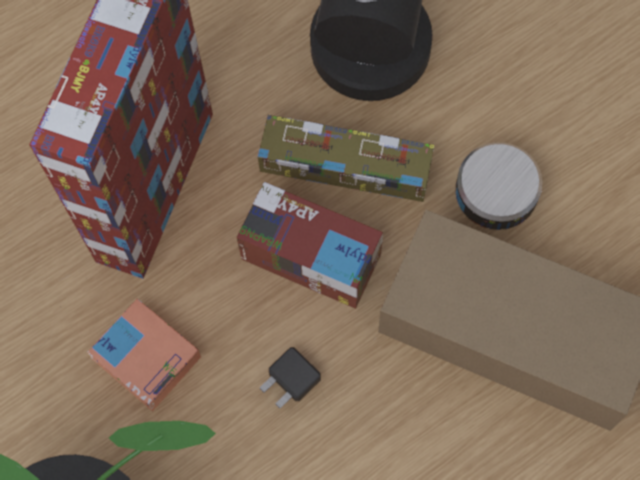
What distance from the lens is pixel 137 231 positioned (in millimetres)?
1253

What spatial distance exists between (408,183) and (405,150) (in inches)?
1.40

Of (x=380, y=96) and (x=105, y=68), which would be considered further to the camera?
(x=380, y=96)

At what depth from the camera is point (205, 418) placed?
1.288 m

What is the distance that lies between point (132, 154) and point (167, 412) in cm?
27.8

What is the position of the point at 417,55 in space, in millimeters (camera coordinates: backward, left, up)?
(-1373, -101, 191)

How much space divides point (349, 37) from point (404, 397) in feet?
1.162

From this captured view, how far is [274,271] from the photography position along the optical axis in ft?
4.351

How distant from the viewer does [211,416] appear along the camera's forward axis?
1289 mm

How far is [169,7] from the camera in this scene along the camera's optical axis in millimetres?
1118

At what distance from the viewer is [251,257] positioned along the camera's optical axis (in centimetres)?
131.6

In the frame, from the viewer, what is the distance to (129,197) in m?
1.189

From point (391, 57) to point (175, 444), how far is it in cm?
49.1

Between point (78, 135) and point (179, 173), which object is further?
point (179, 173)

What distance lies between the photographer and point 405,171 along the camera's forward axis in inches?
52.18

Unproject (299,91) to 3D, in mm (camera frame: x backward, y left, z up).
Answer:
(-1401, 22, 157)

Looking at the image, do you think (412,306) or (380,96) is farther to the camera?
(380,96)

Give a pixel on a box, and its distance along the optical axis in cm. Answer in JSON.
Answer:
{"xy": [517, 320], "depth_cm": 123.3}
